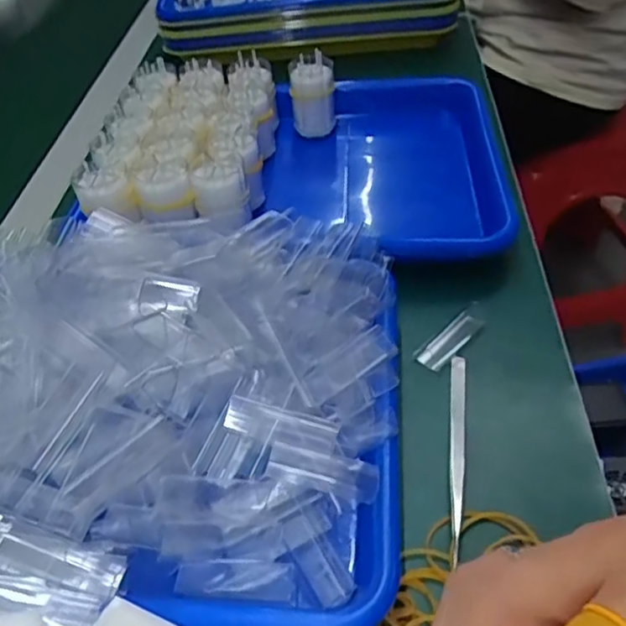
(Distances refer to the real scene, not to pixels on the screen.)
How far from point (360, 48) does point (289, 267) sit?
0.53 m

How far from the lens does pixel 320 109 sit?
1.968 feet

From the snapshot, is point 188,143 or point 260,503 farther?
point 188,143

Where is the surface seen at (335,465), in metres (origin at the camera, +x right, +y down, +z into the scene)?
(0.011, 0.076, 0.319)

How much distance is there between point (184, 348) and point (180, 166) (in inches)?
7.30

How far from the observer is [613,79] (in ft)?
3.62

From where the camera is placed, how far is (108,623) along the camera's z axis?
0.851 ft

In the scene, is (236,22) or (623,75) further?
(623,75)

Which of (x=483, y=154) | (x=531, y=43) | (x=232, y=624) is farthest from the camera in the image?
(x=531, y=43)

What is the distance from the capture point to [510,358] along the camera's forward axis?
41.9 centimetres

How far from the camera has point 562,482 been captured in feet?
1.16

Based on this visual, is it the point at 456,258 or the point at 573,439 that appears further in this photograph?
the point at 456,258

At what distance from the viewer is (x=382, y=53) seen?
0.82m

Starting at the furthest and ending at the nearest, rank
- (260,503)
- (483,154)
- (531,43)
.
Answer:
(531,43) > (483,154) > (260,503)

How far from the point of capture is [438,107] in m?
0.64

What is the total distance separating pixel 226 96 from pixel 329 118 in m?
0.10

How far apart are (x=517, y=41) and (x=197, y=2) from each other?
0.62 metres

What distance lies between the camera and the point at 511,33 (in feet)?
3.72

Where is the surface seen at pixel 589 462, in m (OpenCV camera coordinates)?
(0.159, 0.086, 0.368)

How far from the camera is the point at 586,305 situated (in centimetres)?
137.5

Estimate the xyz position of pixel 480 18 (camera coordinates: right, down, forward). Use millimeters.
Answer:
(313, -551, 1198)

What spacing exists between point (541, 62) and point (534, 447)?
93.2 centimetres

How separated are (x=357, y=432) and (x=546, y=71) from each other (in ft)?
3.22
